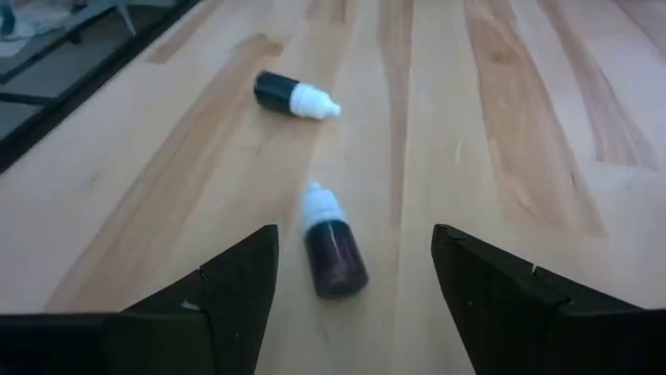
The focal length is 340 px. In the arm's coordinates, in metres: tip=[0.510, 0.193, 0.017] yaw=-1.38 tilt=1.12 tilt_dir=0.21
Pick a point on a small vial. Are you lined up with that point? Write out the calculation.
Small vial: at (334, 255)
Where the gripper would land if lowered straight down: (362, 259)
Offset right in the picture: about -0.009 m
Offset up in the picture: about 0.001 m
Picture right, in the arm's axes = (cos(yaw), sin(yaw)) = (cos(-1.38), sin(-1.38)) = (0.190, -0.982)
Picture up, in the arm's axes = (-sin(yaw), cos(yaw)) = (0.982, 0.190)
Move = offset right * picture right + offset up * picture up = -0.009 * (0.190, -0.982) + 0.001 * (0.982, 0.190) = (-0.001, 0.009) m
Target = tip + move = (0.510, 0.193) + (-0.001, 0.009) = (0.509, 0.202) m
Length of the move = sqrt((-0.001)^2 + 0.009^2) = 0.009 m
Lined up (within 0.02 m)? 0.009 < 0.02, so yes
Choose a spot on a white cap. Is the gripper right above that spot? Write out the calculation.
White cap: at (323, 209)
Where the gripper would land if lowered straight down: (362, 259)
Offset right in the picture: about -0.013 m
Offset up in the picture: about 0.021 m
Picture right, in the arm's axes = (cos(yaw), sin(yaw)) = (cos(-1.38), sin(-1.38)) = (0.190, -0.982)
Picture up, in the arm's axes = (-sin(yaw), cos(yaw)) = (0.982, 0.190)
Move = offset right * picture right + offset up * picture up = -0.013 * (0.190, -0.982) + 0.021 * (0.982, 0.190) = (0.018, 0.017) m
Target = tip + move = (0.510, 0.193) + (0.018, 0.017) = (0.528, 0.210) m
Length of the move = sqrt(0.018^2 + 0.017^2) = 0.025 m
Lined up (within 0.02 m)? 0.025 >= 0.02, so no
